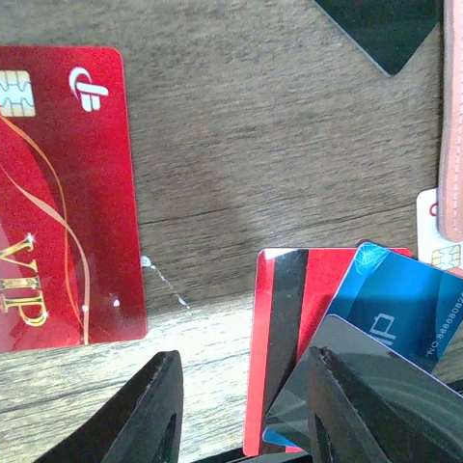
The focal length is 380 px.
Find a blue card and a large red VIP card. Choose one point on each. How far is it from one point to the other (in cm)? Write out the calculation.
Blue card: pixel (403, 301), depth ≈ 13.4 cm
Large red VIP card: pixel (34, 207), depth ≈ 10.4 cm
Gap across the image ≈ 11.9 cm
Depth gap = 13.4 - 10.4 = 3.0 cm
Distance = sqrt(gap across the image^2 + depth gap^2) = sqrt(11.9^2 + 3.0^2) = 12.3 cm
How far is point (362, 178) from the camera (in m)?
0.118
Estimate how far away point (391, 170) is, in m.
0.119
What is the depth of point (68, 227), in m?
0.107
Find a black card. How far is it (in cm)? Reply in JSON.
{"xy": [388, 29], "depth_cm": 10.5}
